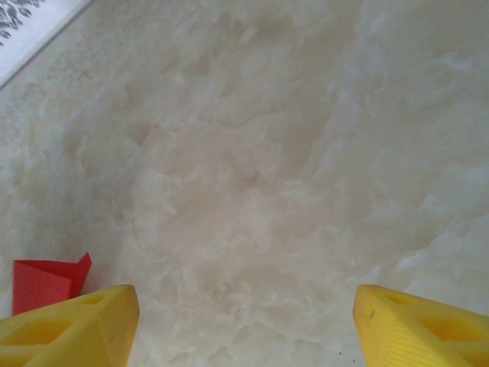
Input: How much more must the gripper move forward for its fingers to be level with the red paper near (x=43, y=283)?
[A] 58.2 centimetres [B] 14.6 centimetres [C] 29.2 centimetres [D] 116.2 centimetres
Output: B
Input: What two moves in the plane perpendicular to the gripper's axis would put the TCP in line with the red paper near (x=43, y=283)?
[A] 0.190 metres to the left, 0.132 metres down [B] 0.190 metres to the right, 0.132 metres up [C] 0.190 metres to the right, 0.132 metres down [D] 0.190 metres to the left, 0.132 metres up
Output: A
